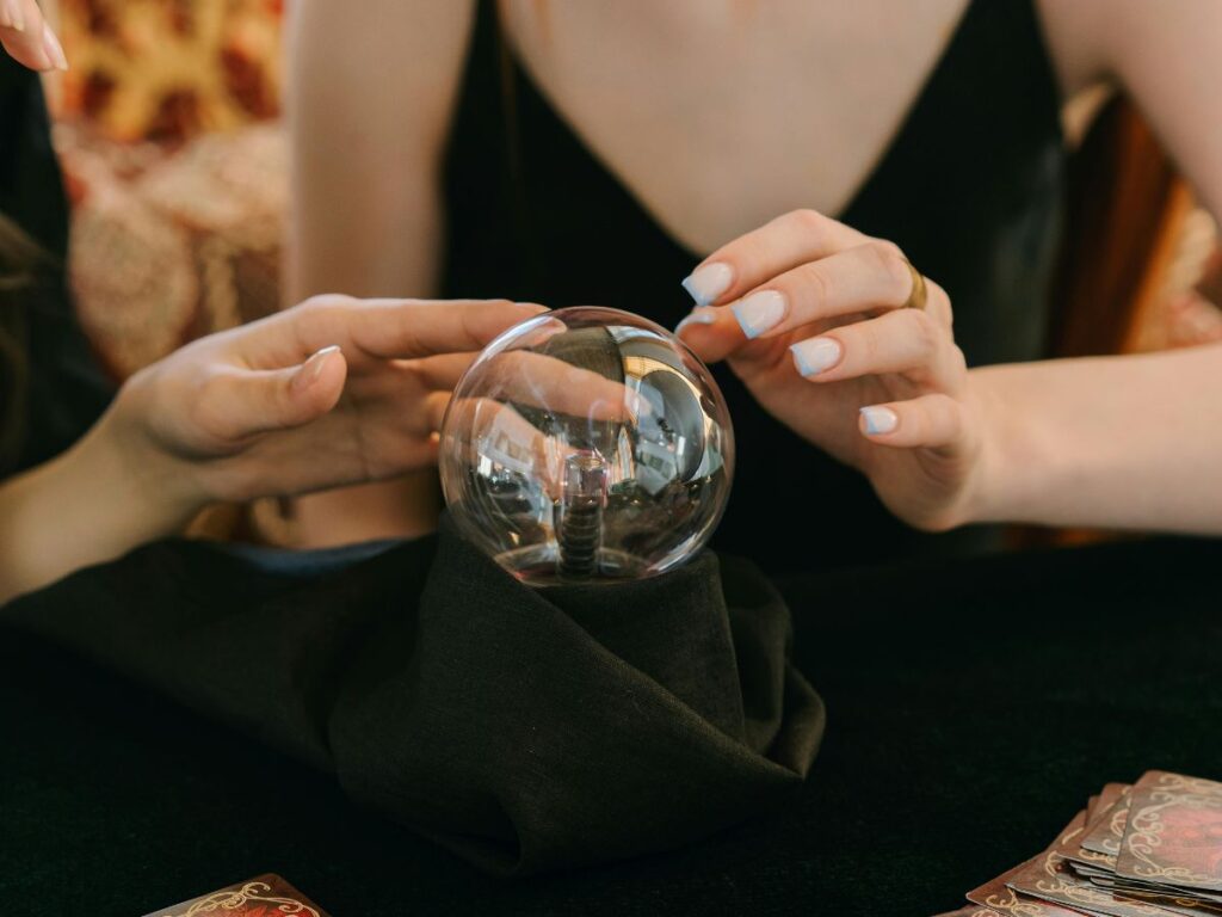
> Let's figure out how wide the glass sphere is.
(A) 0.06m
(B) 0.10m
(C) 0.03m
(B) 0.10m
